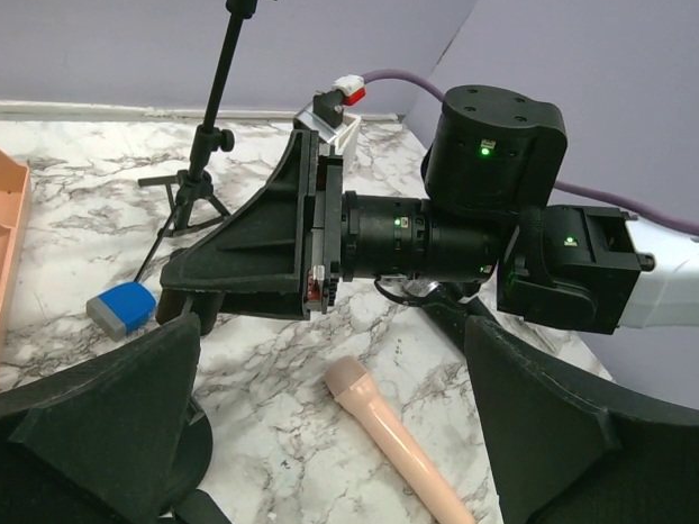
Give the depth of point column 381, row 330 relative to the camera. Use inches.

~22.8 inches

Determine whether point column 118, row 418 is positioned farther from the camera than point column 671, row 63.

No

hey which is further back, point column 128, row 217 or point column 492, row 379

Point column 128, row 217

what depth is point column 89, row 39 at
Use inches.

~21.1 inches

Can you measure point column 381, row 330 to point column 206, row 182? Use inches.

~11.1 inches

What's the distance to point column 206, row 182 from the camera position? Use inches.

~18.7 inches

